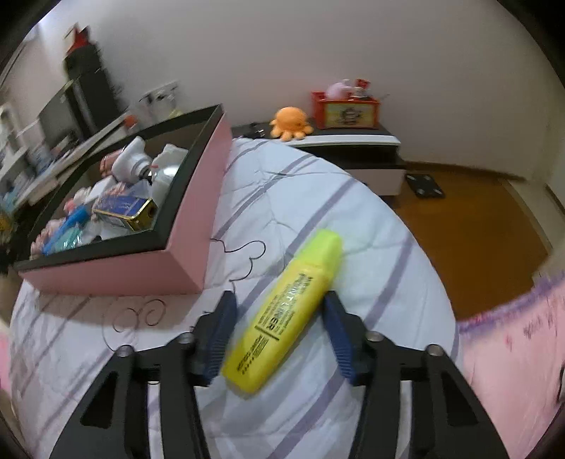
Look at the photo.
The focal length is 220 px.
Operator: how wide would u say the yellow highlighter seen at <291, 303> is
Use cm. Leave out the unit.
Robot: 2.5
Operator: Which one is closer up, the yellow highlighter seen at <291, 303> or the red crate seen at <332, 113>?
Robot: yellow highlighter
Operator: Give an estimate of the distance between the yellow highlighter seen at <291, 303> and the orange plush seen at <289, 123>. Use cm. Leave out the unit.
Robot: 96.0
